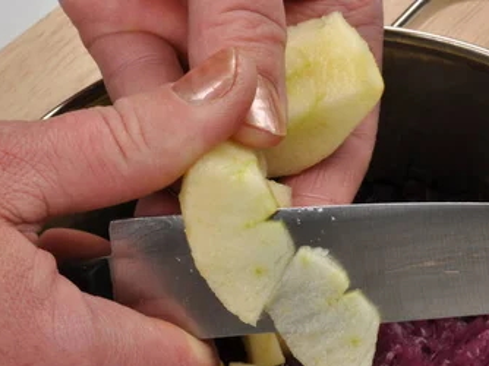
- Would the apple piece in hand @ <234, 229> make it through a 6 cm-wide passage?
- Yes.
- I'm curious how long the apple piece in hand @ <234, 229> is. I need it in centimeters.
- 5 cm.
- At what distance from the camera does the knife handle @ <90, 275> appear? I need it in centimeters.
- 36 cm.
